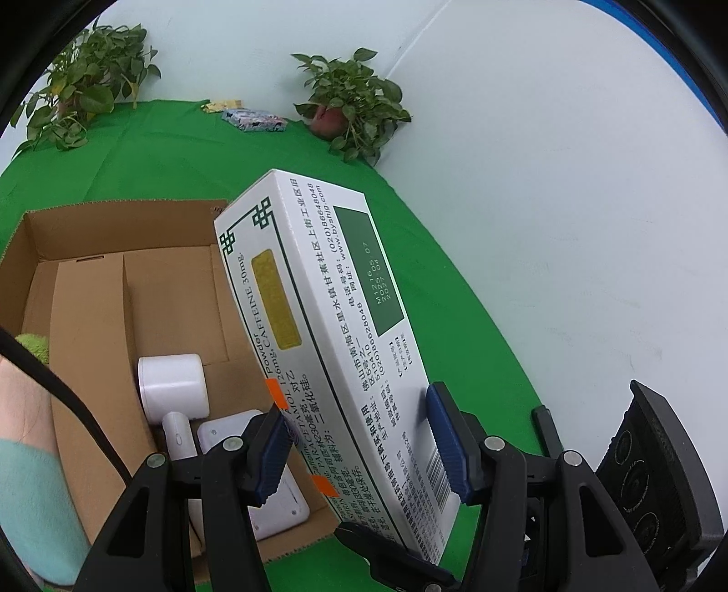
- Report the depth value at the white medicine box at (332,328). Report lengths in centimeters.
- About 8.6 centimeters.
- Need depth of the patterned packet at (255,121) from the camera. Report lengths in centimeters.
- That's 63.3 centimeters.
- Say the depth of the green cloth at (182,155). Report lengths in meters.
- It's roughly 0.442 meters from the lens.
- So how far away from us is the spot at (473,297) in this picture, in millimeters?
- 684 millimeters from the camera.
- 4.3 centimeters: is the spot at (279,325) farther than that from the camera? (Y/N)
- Y
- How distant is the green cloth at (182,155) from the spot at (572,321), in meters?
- Roughly 0.940 meters.
